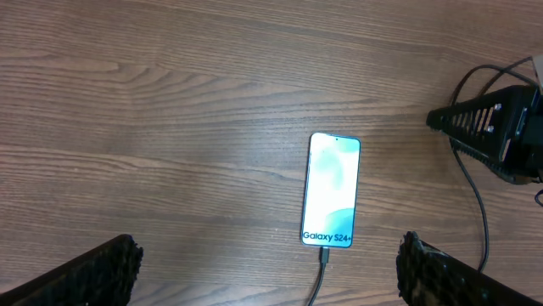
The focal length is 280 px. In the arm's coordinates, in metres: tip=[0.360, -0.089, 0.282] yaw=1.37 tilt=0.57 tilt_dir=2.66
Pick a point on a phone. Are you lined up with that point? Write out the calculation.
Phone: pixel (334, 149)
Going straight down, the gripper lands at: (234, 195)
Error right in the image ≈ 0.142 m
Error up in the image ≈ 0.067 m
Image right, in the arm's axes = (cos(yaw), sin(yaw)) = (cos(1.37), sin(1.37)) = (0.199, 0.980)
Image up, in the arm's axes = (-sin(yaw), cos(yaw)) = (-0.980, 0.199)
Move = error right · image right + error up · image up = 0.142 · (0.199, 0.980) + 0.067 · (-0.980, 0.199) = (-0.037, 0.152) m
New position = tip + move = (0.360, -0.089) + (-0.037, 0.152) = (0.323, 0.063) m
Length of the move = √((-0.037)² + 0.152²) = 0.156 m
Lined up (within 0.02 m)? 0.156 ≥ 0.02, so no
